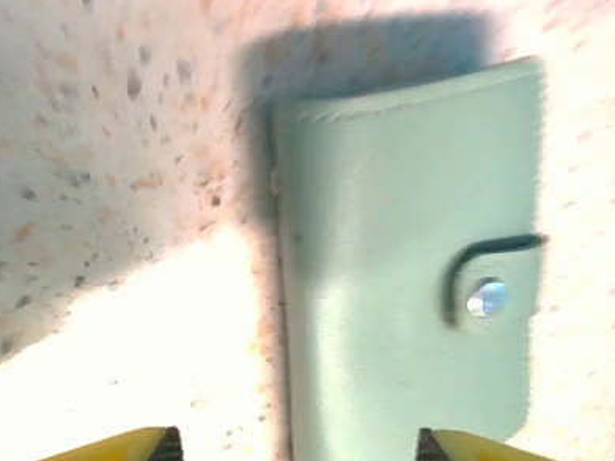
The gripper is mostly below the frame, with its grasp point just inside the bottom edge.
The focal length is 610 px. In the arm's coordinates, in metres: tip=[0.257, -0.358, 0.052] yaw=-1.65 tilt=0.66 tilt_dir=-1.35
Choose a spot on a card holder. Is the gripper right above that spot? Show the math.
Card holder: at (409, 315)
Where the gripper would land: (178, 354)
Offset right in the picture ≈ 0.048 m
Offset up in the picture ≈ 0.003 m
Picture right, in the arm's axes = (cos(yaw), sin(yaw)) = (cos(-1.65), sin(-1.65)) = (-0.079, -0.997)
Picture up, in the arm's axes = (-sin(yaw), cos(yaw)) = (0.997, -0.079)
Move = offset right × picture right + offset up × picture up = 0.048 × (-0.079, -0.997) + 0.003 × (0.997, -0.079) = (-0.001, -0.048) m
Target = tip + move = (0.257, -0.358) + (-0.001, -0.048) = (0.256, -0.406) m
Distance to move = √((-0.001)² + (-0.048)²) = 0.048 m
Lined up (within 0.02 m)? 0.048 ≥ 0.02, so no
